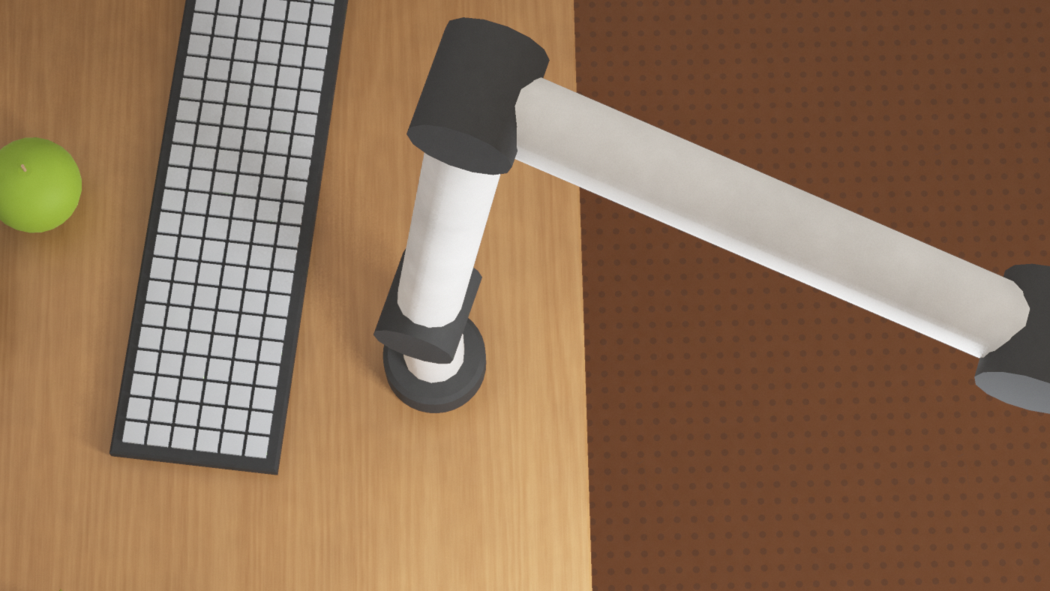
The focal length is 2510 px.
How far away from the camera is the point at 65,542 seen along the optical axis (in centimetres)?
192.2

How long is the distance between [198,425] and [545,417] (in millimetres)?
268

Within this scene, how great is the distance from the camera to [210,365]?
194.5cm

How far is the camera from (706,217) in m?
1.366

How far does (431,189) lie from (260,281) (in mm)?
505

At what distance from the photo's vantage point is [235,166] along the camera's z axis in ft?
6.535

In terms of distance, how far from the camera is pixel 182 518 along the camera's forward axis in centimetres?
192.7

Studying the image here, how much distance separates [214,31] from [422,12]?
0.555ft

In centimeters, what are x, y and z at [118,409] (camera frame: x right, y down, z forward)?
(-31.4, 8.8, 193.8)

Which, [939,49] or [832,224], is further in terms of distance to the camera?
[939,49]

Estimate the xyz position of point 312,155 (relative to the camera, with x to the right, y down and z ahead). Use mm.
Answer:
(-169, -111, 1998)

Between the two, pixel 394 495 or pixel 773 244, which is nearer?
pixel 773 244

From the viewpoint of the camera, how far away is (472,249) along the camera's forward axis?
1605 millimetres

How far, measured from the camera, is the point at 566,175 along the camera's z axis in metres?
1.368

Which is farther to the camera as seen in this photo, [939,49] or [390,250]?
[939,49]

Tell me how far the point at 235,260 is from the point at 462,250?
42.4 cm

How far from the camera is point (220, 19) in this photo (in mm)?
2028
